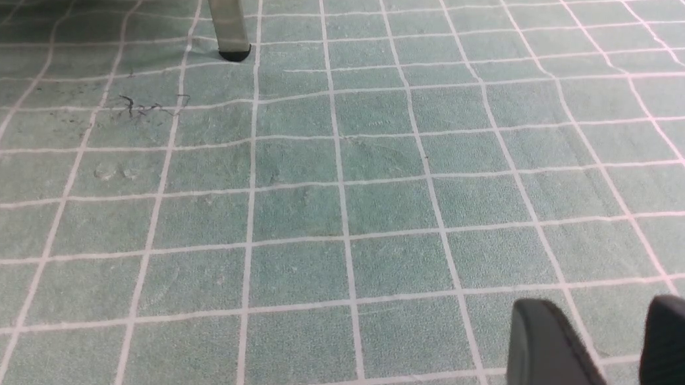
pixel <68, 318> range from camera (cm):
25
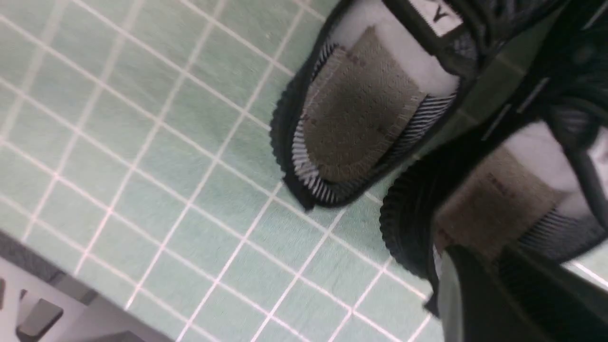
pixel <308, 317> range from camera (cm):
31
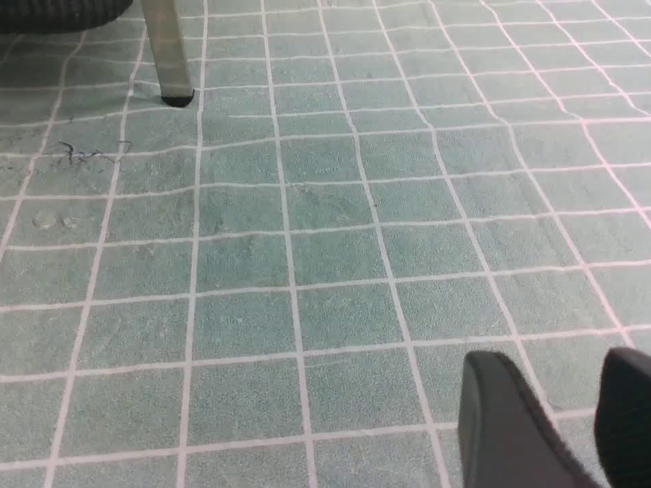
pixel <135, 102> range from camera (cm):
40
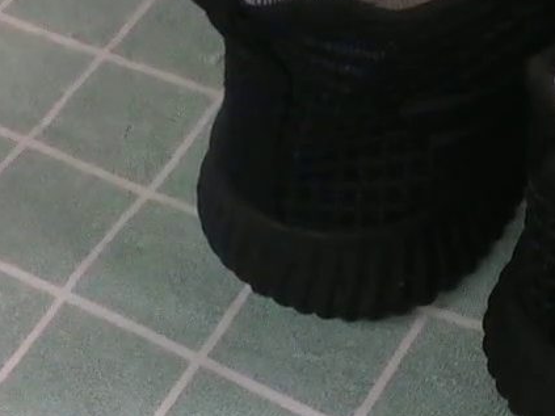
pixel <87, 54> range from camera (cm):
38
